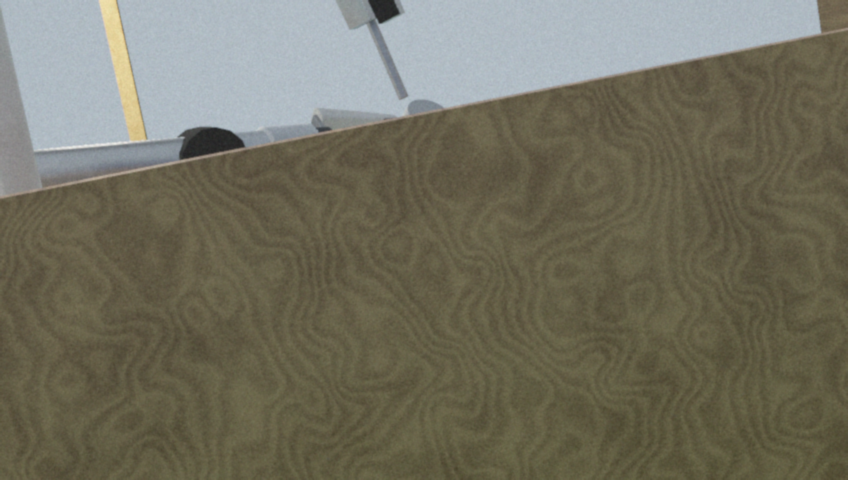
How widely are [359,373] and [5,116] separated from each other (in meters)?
0.494

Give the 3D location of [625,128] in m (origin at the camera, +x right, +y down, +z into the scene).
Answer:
(0.129, -0.071, 0.878)

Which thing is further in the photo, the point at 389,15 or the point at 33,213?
the point at 389,15

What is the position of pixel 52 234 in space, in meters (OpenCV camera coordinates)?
(-0.225, -0.003, 0.830)

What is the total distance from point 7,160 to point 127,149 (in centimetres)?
36.0

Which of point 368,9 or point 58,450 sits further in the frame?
point 368,9

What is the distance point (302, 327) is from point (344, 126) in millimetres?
889

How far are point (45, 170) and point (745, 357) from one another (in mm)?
899

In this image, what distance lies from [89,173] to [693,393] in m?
0.856

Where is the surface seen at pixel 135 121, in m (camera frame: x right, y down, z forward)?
(-0.653, -0.268, 3.107)

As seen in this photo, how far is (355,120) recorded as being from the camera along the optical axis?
173.1 cm

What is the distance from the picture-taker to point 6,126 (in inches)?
46.99

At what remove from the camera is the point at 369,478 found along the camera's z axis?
0.881 meters

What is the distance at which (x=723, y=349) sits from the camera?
0.909m

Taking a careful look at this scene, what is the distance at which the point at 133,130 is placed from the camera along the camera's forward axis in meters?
3.108

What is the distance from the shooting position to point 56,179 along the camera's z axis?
153.2 cm

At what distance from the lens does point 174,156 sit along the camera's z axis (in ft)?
5.111

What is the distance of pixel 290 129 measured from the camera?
1628mm

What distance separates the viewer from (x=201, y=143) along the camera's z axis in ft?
5.075

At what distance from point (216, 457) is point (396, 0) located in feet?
1.160
